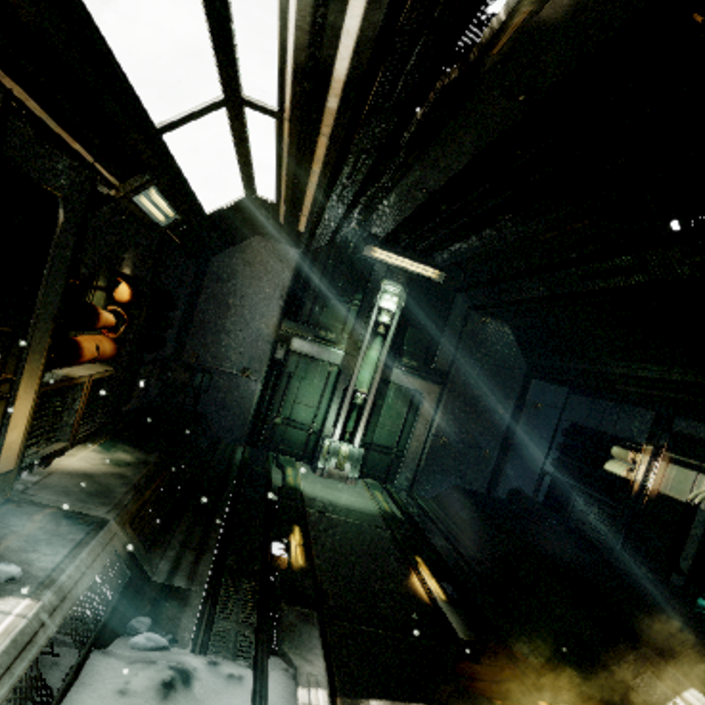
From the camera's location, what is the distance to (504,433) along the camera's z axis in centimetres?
1303

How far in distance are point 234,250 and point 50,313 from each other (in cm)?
748

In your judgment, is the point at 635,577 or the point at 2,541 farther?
the point at 635,577

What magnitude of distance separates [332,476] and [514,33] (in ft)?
29.5

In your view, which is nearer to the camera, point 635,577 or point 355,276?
point 635,577

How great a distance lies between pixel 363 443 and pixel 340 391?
1.18 metres

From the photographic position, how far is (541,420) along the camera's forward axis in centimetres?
1312

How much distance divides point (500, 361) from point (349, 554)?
6751mm

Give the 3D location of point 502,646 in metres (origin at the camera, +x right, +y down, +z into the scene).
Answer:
(1.49, 2.90, 5.62)

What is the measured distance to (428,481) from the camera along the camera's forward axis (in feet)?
42.2

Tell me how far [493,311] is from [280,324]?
13.7 ft

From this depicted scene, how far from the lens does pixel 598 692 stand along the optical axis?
549 centimetres

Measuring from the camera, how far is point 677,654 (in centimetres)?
592

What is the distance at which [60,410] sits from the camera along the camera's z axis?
634 cm

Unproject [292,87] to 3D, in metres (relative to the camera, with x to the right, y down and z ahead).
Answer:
(-0.40, -1.83, 4.63)

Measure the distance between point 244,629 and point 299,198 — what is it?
522cm

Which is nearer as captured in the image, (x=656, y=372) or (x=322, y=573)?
(x=322, y=573)

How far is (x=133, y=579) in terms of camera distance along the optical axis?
494 cm

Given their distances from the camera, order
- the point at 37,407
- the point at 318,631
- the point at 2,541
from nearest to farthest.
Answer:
the point at 2,541
the point at 318,631
the point at 37,407

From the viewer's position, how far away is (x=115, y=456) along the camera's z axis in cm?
722

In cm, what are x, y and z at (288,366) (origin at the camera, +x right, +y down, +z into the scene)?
(-123, 37, 1248)

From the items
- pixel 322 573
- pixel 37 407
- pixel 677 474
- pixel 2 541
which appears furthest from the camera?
pixel 677 474

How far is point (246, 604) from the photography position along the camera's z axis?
5330 millimetres
